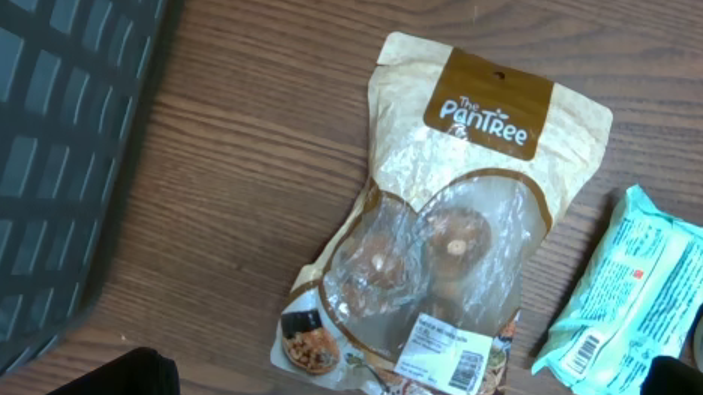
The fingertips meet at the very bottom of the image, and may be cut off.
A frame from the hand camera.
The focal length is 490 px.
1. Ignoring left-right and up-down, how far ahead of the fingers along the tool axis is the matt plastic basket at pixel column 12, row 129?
About 11.1 centimetres
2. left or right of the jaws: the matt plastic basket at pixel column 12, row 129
Left
